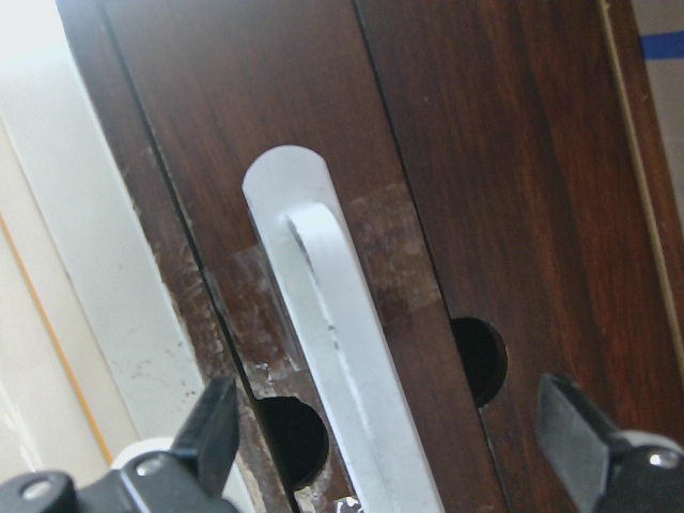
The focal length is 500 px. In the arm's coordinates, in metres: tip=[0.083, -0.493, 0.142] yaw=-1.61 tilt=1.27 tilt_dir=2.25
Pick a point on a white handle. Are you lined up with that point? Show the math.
White handle: at (289, 189)
Going straight down, the gripper lands at: (386, 375)
Offset right in the picture ≈ -0.061 m
Offset up in the picture ≈ 0.031 m
Picture right, in the arm's axes = (cos(yaw), sin(yaw)) = (cos(-1.61), sin(-1.61)) = (-0.039, -0.999)
Picture up, in the arm's axes = (-sin(yaw), cos(yaw)) = (0.999, -0.039)
Move = offset right × picture right + offset up × picture up = -0.061 × (-0.039, -0.999) + 0.031 × (0.999, -0.039) = (0.033, 0.060) m
Target = tip + move = (0.083, -0.493) + (0.033, 0.060) = (0.116, -0.433) m
Length of the move = √(0.033² + 0.060²) = 0.068 m
Lined up (within 0.02 m)? 0.068 ≥ 0.02, so no
